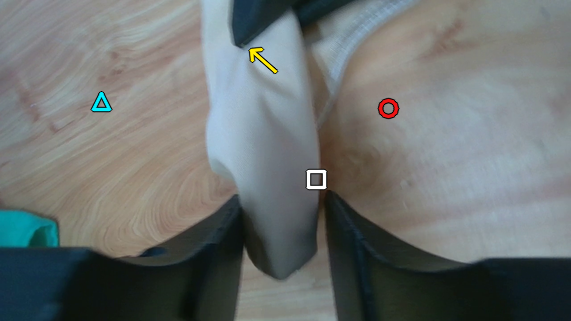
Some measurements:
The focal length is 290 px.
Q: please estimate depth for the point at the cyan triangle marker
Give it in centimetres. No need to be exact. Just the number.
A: 20
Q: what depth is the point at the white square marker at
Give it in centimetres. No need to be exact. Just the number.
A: 13
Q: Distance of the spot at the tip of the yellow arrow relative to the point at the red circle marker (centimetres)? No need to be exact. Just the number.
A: 7
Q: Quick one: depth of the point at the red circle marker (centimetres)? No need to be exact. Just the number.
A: 14
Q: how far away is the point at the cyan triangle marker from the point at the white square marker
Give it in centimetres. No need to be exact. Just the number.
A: 16
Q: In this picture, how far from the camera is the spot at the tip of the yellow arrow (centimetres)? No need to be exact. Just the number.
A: 13
